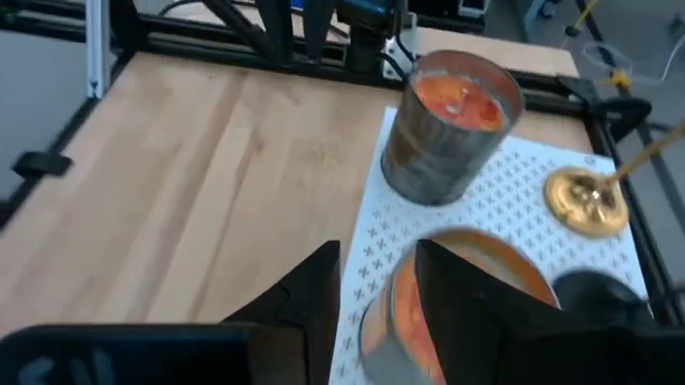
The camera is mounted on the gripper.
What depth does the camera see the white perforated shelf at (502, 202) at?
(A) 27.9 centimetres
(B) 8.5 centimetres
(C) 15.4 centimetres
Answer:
(A)
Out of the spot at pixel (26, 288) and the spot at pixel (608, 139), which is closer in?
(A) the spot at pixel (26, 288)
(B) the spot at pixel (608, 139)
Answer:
(A)
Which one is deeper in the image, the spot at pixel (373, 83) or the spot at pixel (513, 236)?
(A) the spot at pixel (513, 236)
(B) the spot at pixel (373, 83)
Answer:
(B)
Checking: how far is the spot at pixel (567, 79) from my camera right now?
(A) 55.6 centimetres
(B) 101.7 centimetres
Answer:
(A)
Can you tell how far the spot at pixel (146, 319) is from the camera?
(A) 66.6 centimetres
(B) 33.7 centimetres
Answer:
(B)
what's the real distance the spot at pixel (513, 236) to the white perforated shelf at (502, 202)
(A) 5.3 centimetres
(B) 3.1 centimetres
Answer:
(B)
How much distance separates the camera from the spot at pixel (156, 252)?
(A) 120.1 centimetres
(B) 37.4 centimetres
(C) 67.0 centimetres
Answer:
(B)
